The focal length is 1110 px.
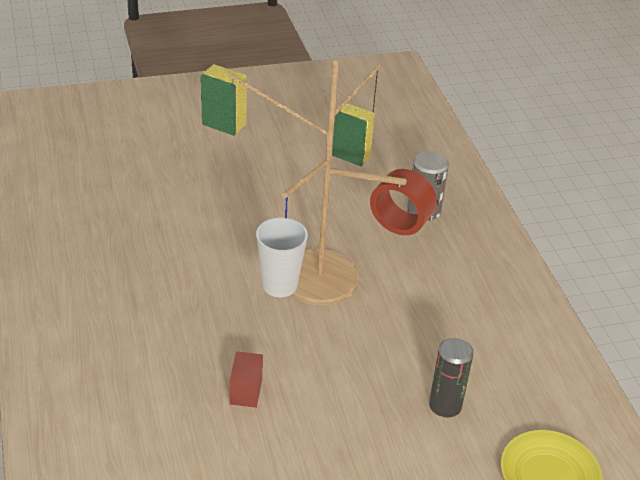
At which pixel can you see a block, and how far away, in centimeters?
(246,379), 170.4 centimeters

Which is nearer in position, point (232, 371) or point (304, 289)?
point (232, 371)

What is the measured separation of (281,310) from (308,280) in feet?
0.257

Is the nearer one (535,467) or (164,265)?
(535,467)

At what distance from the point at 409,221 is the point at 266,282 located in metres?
0.266

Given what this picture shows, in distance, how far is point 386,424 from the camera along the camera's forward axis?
68.03 inches

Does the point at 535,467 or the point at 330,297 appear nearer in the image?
the point at 535,467

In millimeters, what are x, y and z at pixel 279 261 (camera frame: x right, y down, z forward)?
(-61, 32, 1673)

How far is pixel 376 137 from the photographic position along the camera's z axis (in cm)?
229.5

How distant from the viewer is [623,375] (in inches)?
106.22

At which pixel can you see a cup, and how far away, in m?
(281, 262), 1.674 m

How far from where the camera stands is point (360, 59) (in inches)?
99.08

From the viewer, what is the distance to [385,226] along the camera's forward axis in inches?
71.41

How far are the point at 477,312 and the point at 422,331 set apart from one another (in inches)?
4.39

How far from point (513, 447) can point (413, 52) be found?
114.6 centimetres

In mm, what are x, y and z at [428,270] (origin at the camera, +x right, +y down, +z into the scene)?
(196, 55, 1999)

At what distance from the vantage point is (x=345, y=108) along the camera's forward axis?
75.07 inches

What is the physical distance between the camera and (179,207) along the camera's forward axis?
2.093m

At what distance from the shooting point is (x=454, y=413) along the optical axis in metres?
1.736
